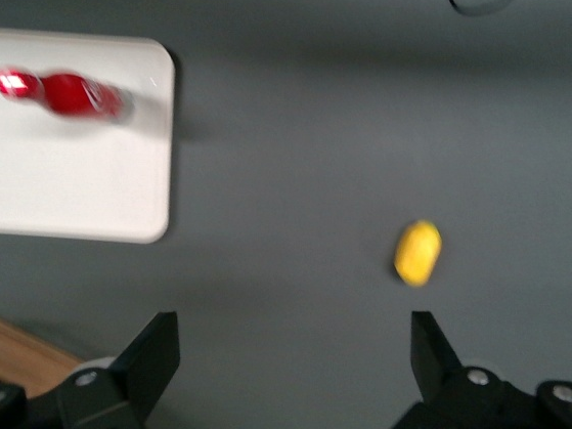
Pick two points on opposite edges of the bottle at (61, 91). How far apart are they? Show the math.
Real size ≈ 4.4 cm
Edges: (59, 113), (63, 71)
Apparent size = sqrt((63 - 59)^2 + (113 - 71)^2) = 42 px
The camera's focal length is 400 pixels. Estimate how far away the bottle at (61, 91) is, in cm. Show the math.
Distance = focal length * real size / apparent size = 400 * 4.4 / 42 = 41.9 cm
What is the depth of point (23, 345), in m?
0.520
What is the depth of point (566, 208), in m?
0.550
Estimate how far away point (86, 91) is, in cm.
42.3
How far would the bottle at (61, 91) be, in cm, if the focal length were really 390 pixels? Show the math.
Distance = focal length * real size / apparent size = 390 * 4.4 / 42 = 40.9 cm
